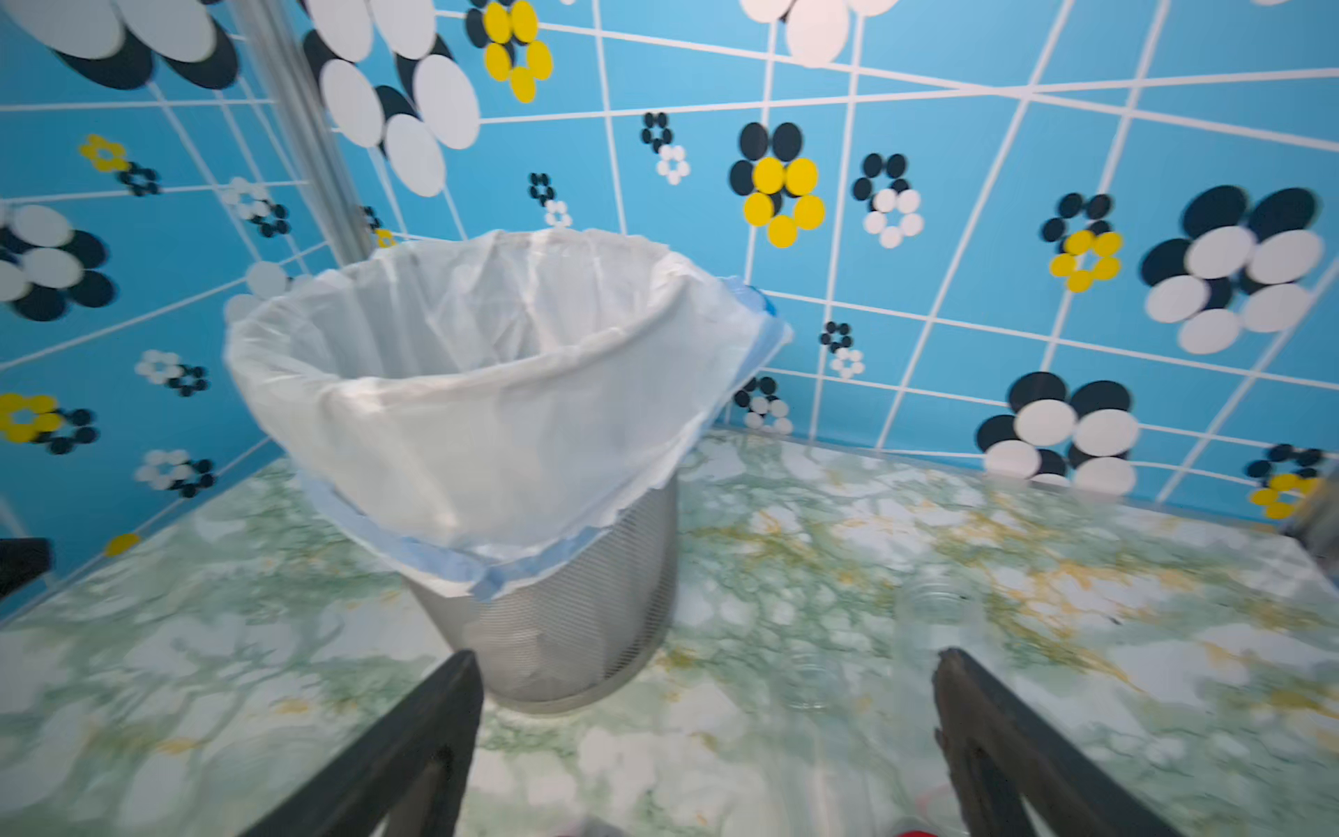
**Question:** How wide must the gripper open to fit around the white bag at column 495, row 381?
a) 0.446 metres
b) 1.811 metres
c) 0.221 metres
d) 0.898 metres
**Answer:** c) 0.221 metres

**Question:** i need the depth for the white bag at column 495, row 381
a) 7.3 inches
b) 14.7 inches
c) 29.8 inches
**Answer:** a) 7.3 inches

